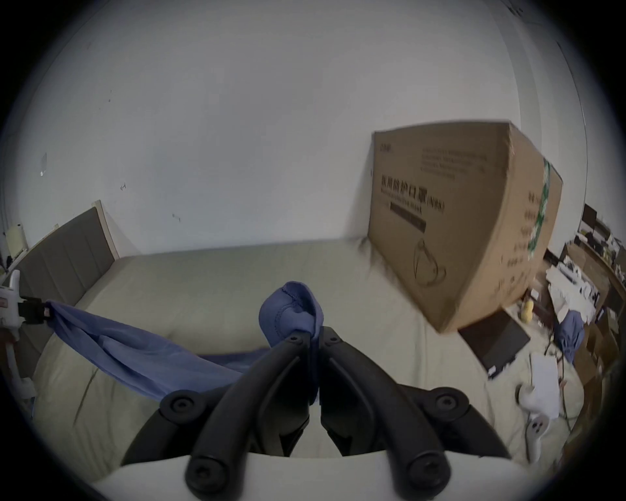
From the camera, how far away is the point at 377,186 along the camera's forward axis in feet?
2.405

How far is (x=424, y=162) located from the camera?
0.406 metres

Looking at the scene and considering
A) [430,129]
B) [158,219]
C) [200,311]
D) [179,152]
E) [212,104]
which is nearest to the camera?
[430,129]

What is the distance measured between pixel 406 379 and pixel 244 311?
0.424 meters

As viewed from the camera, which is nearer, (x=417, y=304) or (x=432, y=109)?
(x=417, y=304)

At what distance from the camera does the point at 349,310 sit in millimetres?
469

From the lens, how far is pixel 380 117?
634mm

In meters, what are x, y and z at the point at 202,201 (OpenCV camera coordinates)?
(-0.492, -0.221, 0.718)

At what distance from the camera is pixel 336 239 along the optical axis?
2.833ft

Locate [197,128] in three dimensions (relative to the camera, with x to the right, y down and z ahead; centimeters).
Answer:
(-47.8, -51.0, 56.4)

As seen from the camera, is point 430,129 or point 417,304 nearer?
point 430,129

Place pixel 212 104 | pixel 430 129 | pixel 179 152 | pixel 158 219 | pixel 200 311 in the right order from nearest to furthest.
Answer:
pixel 430 129
pixel 200 311
pixel 212 104
pixel 179 152
pixel 158 219

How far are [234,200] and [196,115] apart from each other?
16.72 inches

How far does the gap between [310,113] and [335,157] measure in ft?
0.703

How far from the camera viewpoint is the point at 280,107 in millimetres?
585

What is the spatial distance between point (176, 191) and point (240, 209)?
0.331m

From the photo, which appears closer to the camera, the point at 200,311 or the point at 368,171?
the point at 200,311

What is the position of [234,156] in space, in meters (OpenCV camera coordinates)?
(-0.320, -0.387, 0.655)

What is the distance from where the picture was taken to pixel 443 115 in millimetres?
611

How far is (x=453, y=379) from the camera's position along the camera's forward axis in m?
0.253

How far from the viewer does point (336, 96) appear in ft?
1.902

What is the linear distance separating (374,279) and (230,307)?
45.3cm

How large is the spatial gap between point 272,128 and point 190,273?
654 mm
